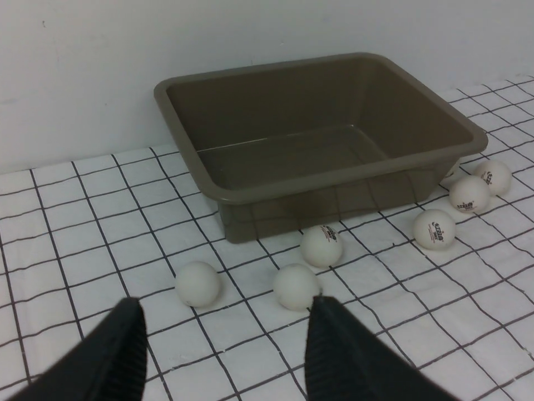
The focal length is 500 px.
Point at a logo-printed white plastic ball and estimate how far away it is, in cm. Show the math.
Location: (469, 195)
Endpoints: (469, 175), (469, 212)
Size in pixels = 212 − 175 = 37 px
True size ≈ 4.0 cm
Depth = focal length × true size / size in pixels = 500 × 4.0 / 37 = 54.1 cm
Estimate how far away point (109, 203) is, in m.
0.56
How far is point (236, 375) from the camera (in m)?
0.40
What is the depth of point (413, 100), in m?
0.59
